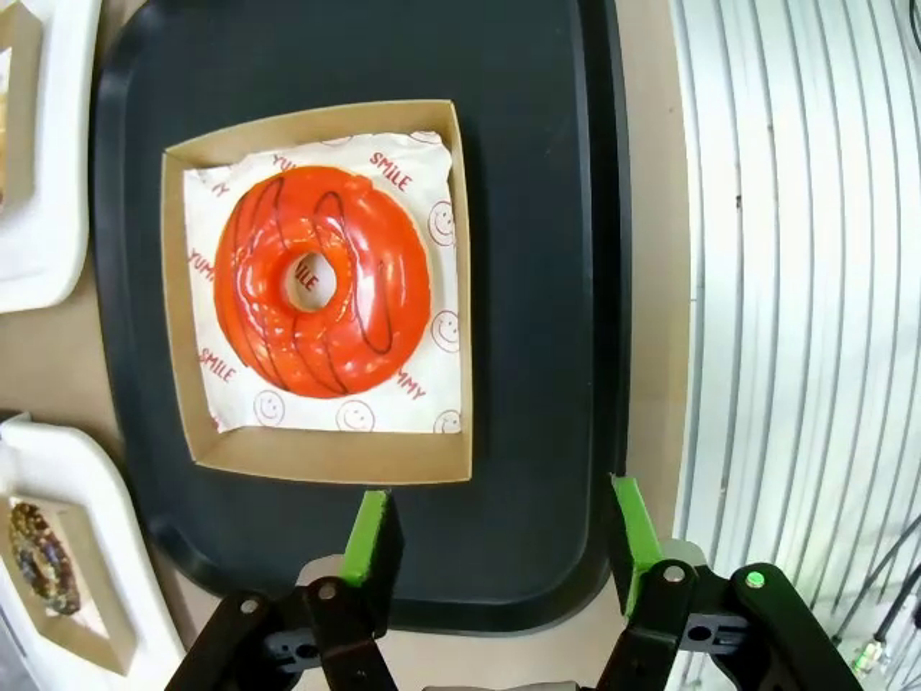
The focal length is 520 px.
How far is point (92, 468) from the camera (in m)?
0.249
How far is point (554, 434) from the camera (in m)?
0.233
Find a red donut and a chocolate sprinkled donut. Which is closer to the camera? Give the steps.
Red donut: at (334, 351), depth: about 20.1 cm
Chocolate sprinkled donut: at (43, 562), depth: about 26.8 cm
Comparison: 20.1 < 26.8
Closer: red donut
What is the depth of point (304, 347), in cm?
20.2
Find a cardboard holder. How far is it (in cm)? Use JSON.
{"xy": [285, 454], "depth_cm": 23.6}
